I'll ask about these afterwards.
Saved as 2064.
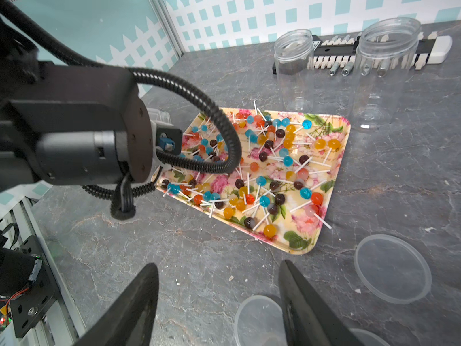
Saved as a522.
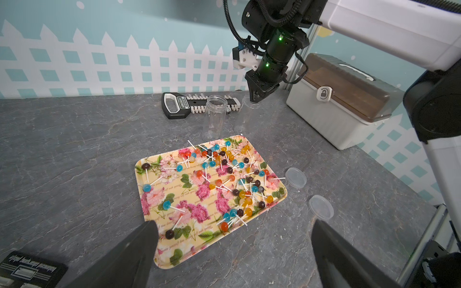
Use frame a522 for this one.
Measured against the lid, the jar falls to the left in the image.
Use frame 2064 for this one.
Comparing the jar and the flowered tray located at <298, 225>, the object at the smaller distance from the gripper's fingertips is the flowered tray.
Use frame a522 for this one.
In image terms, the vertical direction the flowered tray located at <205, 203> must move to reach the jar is up.
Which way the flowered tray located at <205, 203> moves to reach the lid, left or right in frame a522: right.
